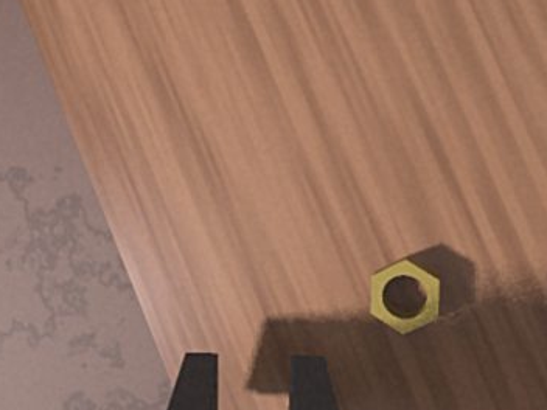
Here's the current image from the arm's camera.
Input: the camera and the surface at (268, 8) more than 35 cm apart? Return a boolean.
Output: false
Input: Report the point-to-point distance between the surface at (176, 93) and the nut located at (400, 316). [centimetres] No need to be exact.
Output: approx 9 cm
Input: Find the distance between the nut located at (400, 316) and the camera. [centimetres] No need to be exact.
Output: I'd say 16 cm.
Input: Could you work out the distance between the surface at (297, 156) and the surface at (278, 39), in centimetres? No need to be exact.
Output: That's roughly 3 cm.
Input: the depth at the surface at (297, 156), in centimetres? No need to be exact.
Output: Roughly 17 cm.
